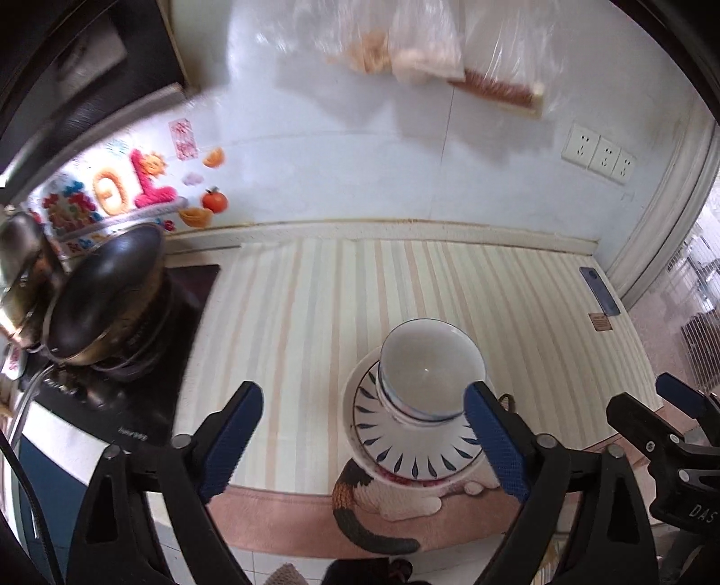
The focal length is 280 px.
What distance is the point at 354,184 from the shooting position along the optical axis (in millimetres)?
507

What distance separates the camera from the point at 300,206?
0.543 metres

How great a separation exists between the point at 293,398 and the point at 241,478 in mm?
141

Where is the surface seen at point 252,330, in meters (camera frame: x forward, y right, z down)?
(0.435, -0.186, 0.043)

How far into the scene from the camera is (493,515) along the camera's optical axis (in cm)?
26.4

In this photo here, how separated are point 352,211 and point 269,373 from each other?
1.189 ft

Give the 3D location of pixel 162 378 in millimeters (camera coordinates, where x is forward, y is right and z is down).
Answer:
(363, -339, 125)

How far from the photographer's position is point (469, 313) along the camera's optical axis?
47.0 cm

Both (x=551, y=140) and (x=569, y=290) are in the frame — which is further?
(x=569, y=290)

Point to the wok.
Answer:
(104, 292)

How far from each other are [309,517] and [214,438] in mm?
297

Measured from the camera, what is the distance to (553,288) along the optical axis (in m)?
0.519

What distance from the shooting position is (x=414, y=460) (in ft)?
0.967

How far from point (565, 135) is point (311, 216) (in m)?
0.581

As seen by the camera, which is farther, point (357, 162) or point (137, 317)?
point (357, 162)

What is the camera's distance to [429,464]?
289mm

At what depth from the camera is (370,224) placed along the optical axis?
567 mm
